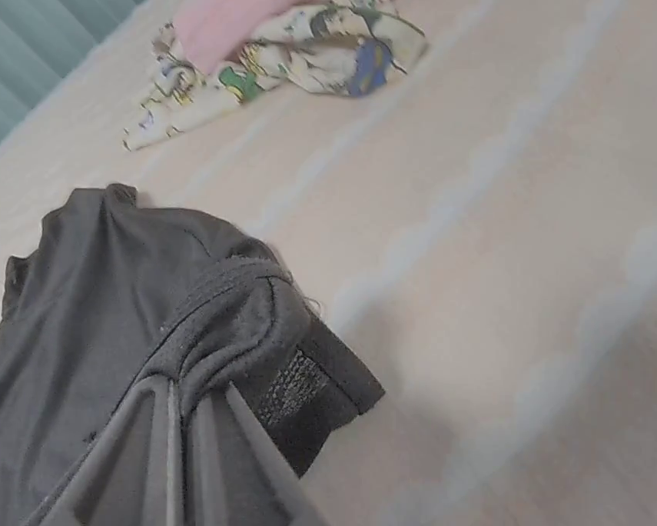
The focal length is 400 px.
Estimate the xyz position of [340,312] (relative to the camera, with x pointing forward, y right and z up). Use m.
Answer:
(0.176, 0.005, -0.021)

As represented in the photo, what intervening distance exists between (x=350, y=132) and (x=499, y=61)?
3.64 inches

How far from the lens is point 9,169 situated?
60.6 centimetres

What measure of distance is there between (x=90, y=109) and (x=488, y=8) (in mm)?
579

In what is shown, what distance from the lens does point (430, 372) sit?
0.488 feet

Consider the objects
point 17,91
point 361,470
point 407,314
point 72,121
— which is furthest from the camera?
point 17,91

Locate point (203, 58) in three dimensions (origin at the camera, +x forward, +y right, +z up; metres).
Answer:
(0.286, -0.094, 0.166)

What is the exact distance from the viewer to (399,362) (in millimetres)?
155

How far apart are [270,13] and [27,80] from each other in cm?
142.9

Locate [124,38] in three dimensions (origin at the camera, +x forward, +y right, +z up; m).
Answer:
(0.738, -0.445, 0.517)

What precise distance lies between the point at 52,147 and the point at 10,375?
46.7 cm

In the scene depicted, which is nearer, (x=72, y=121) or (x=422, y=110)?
(x=422, y=110)

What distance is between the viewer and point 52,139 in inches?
21.89

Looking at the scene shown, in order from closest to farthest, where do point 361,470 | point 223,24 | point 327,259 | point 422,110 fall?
point 361,470
point 327,259
point 422,110
point 223,24

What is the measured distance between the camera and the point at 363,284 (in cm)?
17.8

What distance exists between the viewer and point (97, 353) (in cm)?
20.4

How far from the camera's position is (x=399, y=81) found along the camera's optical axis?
0.23 m

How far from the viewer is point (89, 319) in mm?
215

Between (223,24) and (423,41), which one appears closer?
(423,41)

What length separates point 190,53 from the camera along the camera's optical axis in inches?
11.42

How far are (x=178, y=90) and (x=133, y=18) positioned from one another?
2.549 ft

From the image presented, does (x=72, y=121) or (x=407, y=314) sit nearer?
(x=407, y=314)
